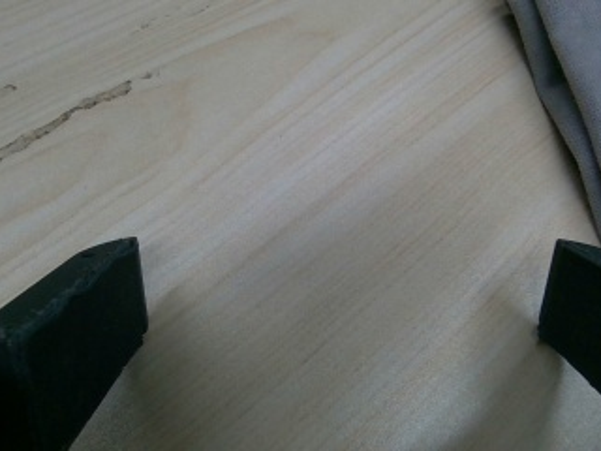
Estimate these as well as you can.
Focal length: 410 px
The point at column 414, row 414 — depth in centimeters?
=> Its depth is about 9.2 centimetres.
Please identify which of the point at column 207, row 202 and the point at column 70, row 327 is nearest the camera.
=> The point at column 70, row 327 is nearer the lens.
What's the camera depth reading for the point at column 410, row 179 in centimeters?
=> Its depth is about 11.9 centimetres.
